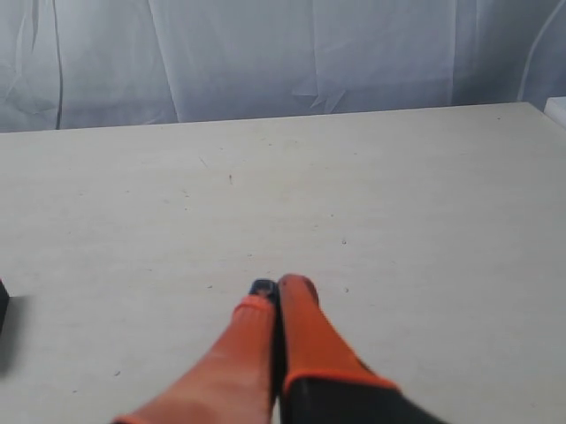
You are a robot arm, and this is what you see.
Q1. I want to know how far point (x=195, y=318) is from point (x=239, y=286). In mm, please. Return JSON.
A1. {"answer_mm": 46}

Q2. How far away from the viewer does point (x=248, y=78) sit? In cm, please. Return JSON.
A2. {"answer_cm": 71.8}

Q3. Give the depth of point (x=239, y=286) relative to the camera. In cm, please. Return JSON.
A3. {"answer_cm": 37.4}

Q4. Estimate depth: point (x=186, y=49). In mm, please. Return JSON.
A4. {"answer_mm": 696}

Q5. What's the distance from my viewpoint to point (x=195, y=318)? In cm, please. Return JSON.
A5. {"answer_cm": 34.7}

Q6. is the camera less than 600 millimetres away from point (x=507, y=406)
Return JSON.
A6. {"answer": true}

